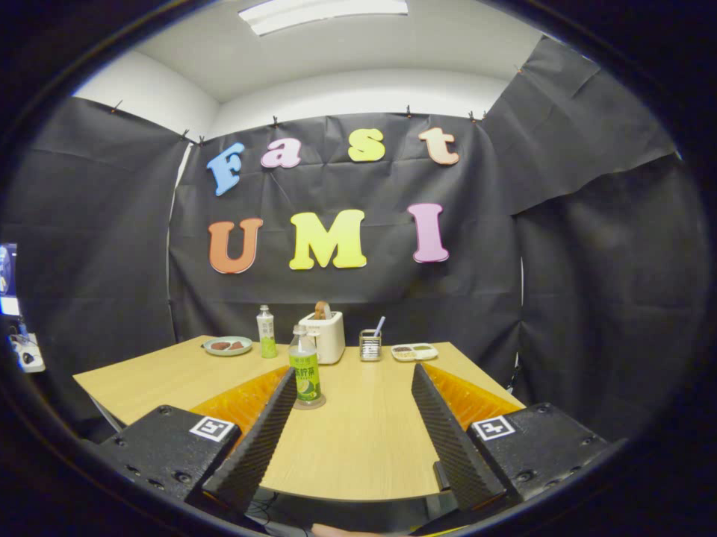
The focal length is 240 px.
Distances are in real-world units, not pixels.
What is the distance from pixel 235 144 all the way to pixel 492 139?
1.511 m

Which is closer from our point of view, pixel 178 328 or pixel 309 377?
pixel 309 377

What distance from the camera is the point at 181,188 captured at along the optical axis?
109.4cm

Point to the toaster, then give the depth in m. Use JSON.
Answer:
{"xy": [325, 335], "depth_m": 0.700}

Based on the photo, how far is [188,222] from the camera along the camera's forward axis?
3.513 ft

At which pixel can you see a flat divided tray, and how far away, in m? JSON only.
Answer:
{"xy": [415, 351], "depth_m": 0.756}

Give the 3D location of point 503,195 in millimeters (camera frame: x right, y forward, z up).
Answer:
(717, 986, 419)

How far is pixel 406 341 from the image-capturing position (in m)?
0.962

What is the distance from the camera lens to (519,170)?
33.38 inches

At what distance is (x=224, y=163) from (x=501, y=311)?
1.728m

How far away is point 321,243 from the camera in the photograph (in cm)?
104.2

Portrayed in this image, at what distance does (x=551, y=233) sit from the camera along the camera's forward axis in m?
0.728

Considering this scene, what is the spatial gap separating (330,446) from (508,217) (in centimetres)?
120.0

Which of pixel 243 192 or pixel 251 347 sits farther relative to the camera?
pixel 243 192

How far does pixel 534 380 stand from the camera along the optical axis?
735mm

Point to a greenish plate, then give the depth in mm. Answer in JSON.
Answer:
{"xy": [228, 345], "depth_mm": 757}

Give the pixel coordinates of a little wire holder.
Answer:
[370,344]

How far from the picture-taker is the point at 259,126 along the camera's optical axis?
116.1 centimetres

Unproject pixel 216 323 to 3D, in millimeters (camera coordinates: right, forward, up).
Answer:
(-686, 993, -301)

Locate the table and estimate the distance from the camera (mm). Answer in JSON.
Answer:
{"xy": [358, 447], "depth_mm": 275}

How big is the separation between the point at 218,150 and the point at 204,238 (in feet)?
2.281

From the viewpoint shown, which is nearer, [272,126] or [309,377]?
[309,377]

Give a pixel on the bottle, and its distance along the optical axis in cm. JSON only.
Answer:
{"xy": [305, 371], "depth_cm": 43.7}
